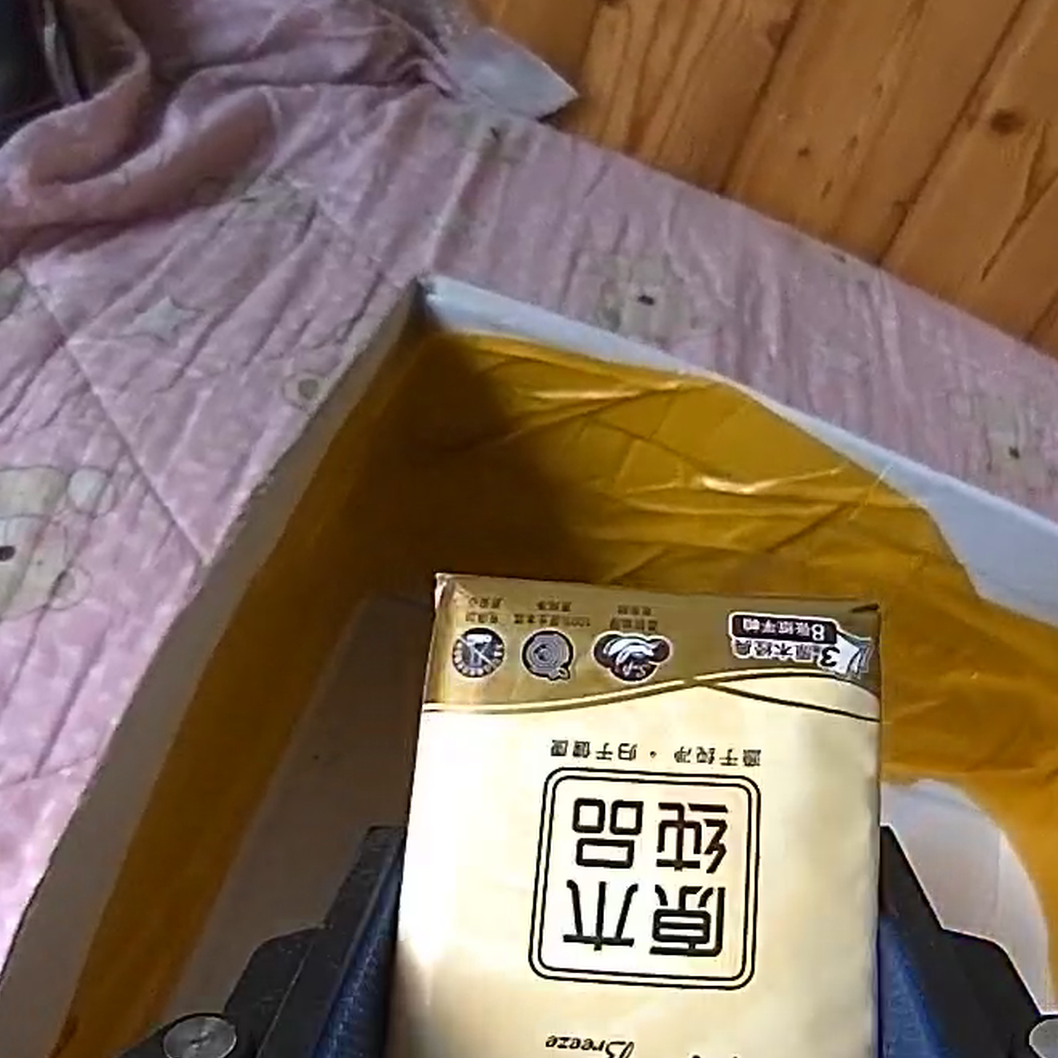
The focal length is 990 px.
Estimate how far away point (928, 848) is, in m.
0.295
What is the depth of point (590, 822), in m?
0.103
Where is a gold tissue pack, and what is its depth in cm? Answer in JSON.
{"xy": [631, 1026], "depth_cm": 9.4}
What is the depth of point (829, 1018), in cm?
9.4
